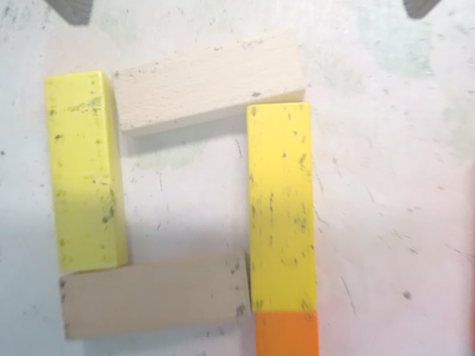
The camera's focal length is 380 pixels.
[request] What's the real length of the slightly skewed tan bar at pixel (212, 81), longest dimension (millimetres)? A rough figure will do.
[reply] 88 mm
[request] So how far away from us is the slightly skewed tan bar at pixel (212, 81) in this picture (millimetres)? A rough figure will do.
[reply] 176 mm
